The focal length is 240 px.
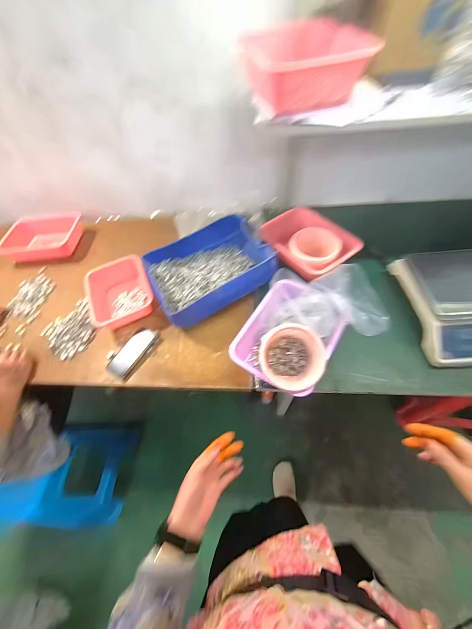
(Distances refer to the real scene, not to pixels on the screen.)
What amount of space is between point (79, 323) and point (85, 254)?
40.6 centimetres

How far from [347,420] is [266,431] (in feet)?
1.452

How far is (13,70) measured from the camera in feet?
2.437

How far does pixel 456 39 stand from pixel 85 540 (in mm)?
1873

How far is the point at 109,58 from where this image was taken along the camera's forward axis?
2.292 feet

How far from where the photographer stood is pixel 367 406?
1255 mm

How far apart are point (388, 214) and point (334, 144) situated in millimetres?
451

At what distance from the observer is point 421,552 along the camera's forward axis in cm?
101.5

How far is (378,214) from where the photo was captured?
1163mm

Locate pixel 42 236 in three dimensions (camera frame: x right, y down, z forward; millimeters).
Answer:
(-899, -365, 1105)

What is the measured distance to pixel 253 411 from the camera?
139.9 cm

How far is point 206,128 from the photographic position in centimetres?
82.0

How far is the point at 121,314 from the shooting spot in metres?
0.812

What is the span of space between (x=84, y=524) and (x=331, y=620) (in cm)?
125.3

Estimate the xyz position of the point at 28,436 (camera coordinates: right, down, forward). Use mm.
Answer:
(-644, 379, 737)

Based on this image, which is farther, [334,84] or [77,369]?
[77,369]

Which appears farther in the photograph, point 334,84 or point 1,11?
point 1,11

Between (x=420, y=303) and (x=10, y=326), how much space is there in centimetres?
129.0

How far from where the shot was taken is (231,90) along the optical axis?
0.743m

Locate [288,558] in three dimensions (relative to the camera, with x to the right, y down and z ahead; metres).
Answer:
(0.076, 0.353, 0.343)

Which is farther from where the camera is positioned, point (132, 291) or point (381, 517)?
point (381, 517)

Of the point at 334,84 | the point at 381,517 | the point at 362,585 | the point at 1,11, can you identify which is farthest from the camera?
the point at 381,517

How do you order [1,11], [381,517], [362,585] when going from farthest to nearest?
[381,517] → [1,11] → [362,585]
